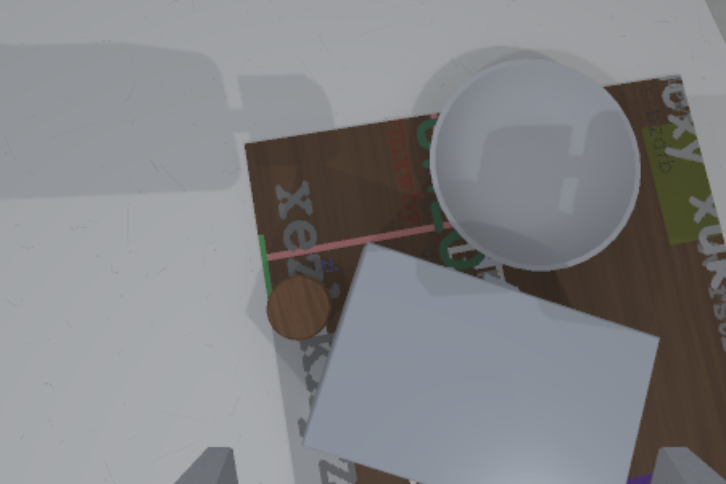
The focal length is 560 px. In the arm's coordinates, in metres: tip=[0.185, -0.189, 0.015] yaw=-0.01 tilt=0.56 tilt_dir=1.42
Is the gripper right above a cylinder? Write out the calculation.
Cylinder: pixel (298, 307)
Going straight down, the gripper lands at: (399, 376)
Error right in the image ≈ -0.046 m
Error up in the image ≈ 0.023 m
Image right, in the arm's axes = (cos(yaw), sin(yaw)) = (cos(-0.01), sin(-0.01)) = (1.000, -0.010)
Image up, in the arm's axes = (-sin(yaw), cos(yaw)) = (0.010, 1.000)
Move = error right × image right + error up × image up = -0.046 × (1.000, -0.010) + 0.023 × (0.010, 1.000) = (-0.046, 0.023) m
Goal = tip + move = (0.185, -0.189) + (-0.046, 0.023) = (0.139, -0.166) m
Distance to move = √((-0.046)² + 0.023²) = 0.051 m
Lined up (within 0.02 m)? 0.051 ≥ 0.02, so no
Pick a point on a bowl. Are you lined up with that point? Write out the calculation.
Bowl: pixel (535, 164)
Going straight down, the gripper lands at: (399, 376)
Error right in the image ≈ 0.089 m
Error up in the image ≈ 0.104 m
Image right, in the arm's axes = (cos(yaw), sin(yaw)) = (cos(-0.01), sin(-0.01)) = (1.000, -0.010)
Image up, in the arm's axes = (-sin(yaw), cos(yaw)) = (0.010, 1.000)
Move = error right × image right + error up × image up = 0.089 × (1.000, -0.010) + 0.104 × (0.010, 1.000) = (0.090, 0.103) m
Goal = tip + move = (0.185, -0.189) + (0.090, 0.103) = (0.275, -0.086) m
Distance to move = √(0.090² + 0.103²) = 0.137 m
Lined up (within 0.02 m)? 0.137 ≥ 0.02, so no
